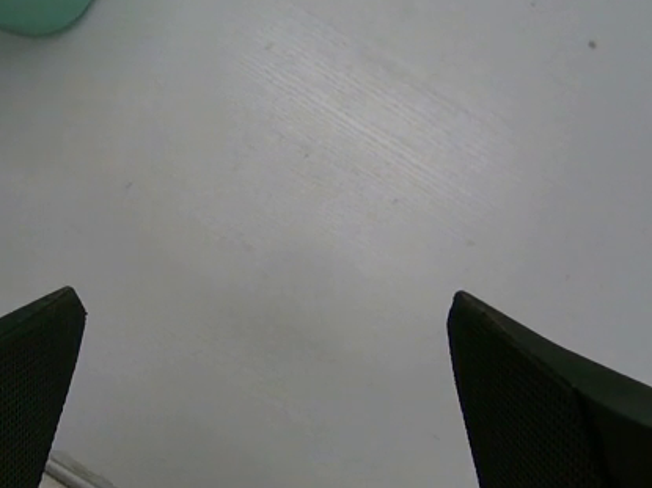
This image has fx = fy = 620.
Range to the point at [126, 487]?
approx. 46.2 cm
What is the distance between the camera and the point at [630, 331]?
approx. 48.1 cm
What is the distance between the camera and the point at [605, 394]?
approx. 8.8 cm
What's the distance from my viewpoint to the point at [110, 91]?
approx. 46.5 cm
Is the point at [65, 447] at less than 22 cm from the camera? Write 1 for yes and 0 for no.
0
